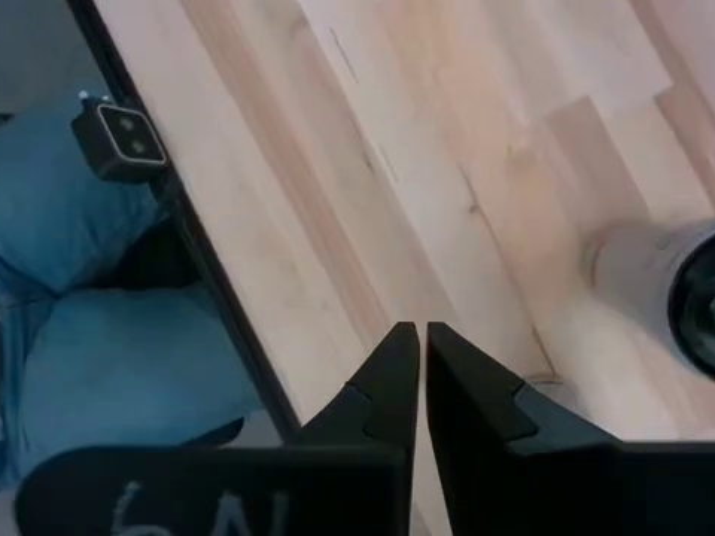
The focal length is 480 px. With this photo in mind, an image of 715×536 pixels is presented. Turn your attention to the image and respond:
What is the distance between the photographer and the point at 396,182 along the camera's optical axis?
0.326 meters

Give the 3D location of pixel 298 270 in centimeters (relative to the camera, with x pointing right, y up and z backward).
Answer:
(-4.2, -0.1, -35.1)

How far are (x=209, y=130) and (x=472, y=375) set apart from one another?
1.091ft

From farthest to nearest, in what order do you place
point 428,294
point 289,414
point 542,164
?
point 289,414
point 428,294
point 542,164

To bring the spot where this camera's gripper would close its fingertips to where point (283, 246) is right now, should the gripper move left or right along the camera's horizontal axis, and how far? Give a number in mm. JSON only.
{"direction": "left", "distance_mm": 68}

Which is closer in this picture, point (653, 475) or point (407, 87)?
point (653, 475)

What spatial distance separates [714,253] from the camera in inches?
5.72

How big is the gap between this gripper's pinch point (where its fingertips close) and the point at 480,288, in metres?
0.219

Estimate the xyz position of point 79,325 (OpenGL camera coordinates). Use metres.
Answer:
(-0.252, -0.052, -0.451)

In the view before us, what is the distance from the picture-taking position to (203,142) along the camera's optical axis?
14.29 inches

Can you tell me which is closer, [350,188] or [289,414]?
[350,188]

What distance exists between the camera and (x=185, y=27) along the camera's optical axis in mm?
359

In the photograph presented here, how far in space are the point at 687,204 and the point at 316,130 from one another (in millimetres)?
240

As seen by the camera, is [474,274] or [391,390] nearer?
[391,390]

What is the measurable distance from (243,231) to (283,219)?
33mm

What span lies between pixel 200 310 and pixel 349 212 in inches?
6.63

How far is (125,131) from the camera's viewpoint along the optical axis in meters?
0.336

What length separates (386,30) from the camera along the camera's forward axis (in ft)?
1.044

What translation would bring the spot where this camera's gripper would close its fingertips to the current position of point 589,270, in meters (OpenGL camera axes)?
(0.119, 0.016, -0.167)

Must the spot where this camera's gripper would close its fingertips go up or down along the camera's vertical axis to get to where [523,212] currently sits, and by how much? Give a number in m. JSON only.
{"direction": "up", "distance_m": 0.053}

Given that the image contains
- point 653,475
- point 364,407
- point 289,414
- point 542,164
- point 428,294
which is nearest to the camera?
point 653,475

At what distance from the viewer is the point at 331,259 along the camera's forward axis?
34.4 cm

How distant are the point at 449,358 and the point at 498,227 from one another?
0.792 ft

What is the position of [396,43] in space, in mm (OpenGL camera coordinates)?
(26, 148, -317)

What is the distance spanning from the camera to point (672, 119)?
10.88 inches

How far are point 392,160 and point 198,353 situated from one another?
229 mm

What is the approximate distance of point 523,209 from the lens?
12.00 inches
